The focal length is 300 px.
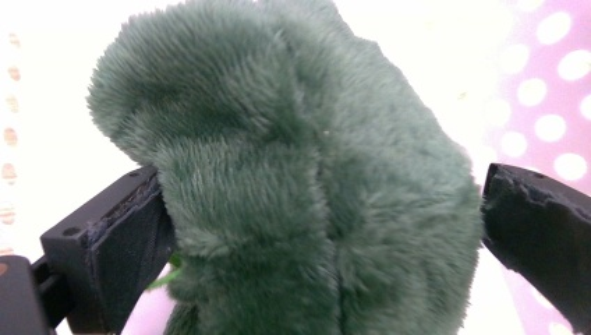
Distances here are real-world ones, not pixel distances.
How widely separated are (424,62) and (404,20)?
1.04 inches

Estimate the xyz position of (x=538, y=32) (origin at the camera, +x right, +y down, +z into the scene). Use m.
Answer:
(0.087, -0.048, 0.107)

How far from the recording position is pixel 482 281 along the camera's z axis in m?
0.13

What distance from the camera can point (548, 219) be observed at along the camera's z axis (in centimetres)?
6.9

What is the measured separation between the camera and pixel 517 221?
0.08m

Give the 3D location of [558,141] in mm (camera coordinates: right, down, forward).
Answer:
(93, -9, 106)

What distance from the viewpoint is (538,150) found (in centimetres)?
11.3

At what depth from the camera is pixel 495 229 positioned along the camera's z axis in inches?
3.28

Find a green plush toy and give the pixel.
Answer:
[293,182]

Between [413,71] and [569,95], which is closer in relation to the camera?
[569,95]

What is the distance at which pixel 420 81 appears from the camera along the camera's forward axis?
0.534 ft

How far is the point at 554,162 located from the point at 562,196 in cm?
5.3

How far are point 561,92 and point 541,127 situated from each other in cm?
1.3

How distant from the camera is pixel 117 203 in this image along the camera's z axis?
2.56 inches

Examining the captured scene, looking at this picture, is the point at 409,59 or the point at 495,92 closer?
the point at 495,92

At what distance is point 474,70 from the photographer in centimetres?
13.5

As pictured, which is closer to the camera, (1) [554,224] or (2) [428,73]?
(1) [554,224]
